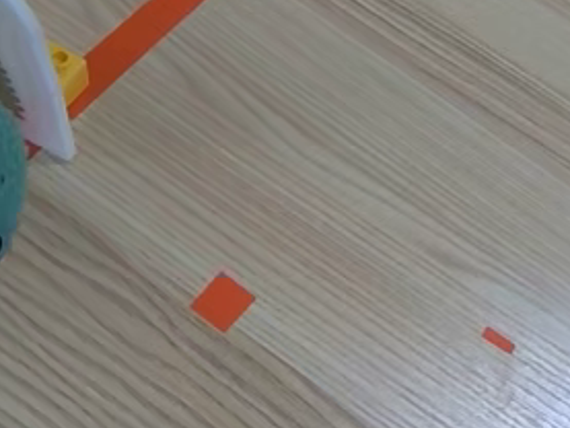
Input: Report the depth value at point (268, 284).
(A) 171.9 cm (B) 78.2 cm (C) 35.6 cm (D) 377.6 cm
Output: (C) 35.6 cm
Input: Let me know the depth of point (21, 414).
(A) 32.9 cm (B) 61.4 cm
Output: (A) 32.9 cm
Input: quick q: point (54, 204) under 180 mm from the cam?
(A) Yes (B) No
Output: (B) No
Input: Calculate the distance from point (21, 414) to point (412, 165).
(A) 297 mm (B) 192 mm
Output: (B) 192 mm
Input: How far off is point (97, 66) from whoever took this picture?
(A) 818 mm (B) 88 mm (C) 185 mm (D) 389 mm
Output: (D) 389 mm
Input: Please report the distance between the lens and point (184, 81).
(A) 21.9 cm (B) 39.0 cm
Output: (B) 39.0 cm
